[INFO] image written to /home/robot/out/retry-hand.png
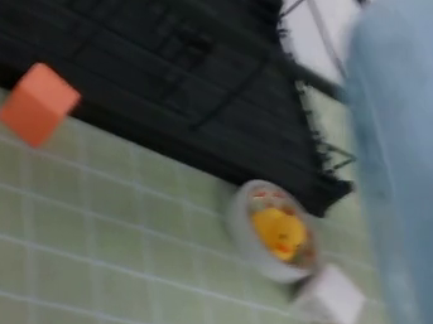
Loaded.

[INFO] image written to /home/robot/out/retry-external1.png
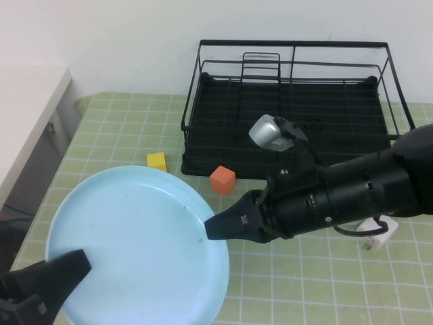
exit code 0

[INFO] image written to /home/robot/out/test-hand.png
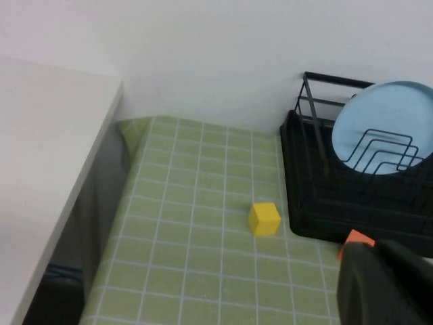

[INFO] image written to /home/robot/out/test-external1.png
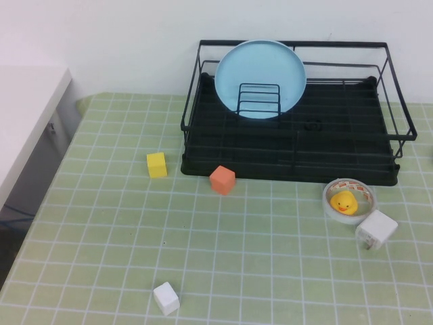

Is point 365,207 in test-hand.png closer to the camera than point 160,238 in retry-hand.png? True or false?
False

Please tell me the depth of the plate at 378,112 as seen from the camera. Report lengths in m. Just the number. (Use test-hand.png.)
0.707

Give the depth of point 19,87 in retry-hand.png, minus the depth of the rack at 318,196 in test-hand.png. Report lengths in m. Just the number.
-0.188

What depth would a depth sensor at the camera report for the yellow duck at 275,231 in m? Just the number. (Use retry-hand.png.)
0.619

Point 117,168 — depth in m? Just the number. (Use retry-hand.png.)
0.577

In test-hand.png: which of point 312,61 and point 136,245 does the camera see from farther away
point 312,61

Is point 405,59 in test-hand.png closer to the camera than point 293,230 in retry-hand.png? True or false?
False

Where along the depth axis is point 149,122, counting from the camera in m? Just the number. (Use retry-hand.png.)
0.602

